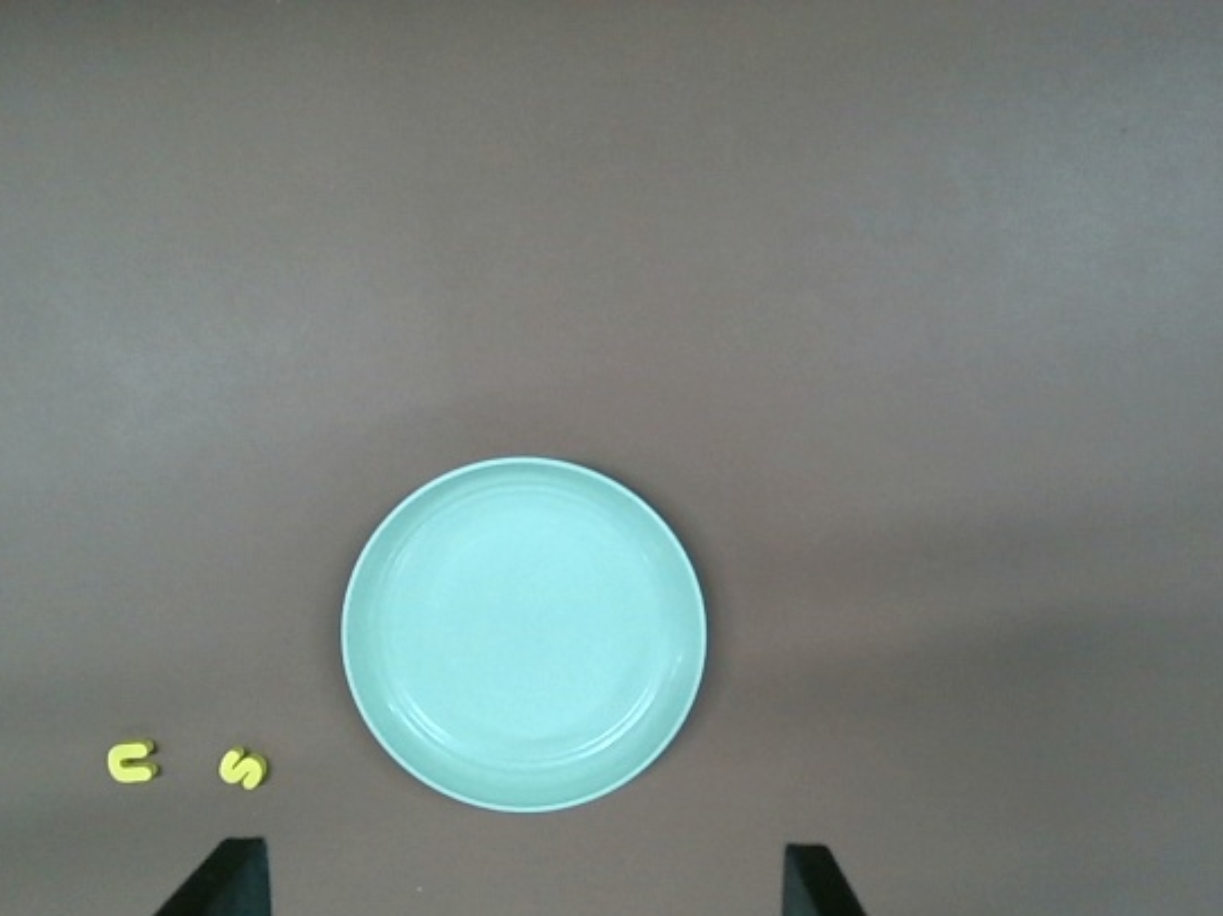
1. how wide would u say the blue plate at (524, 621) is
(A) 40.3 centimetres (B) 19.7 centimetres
B
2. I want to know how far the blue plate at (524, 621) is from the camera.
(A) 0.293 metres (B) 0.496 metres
B
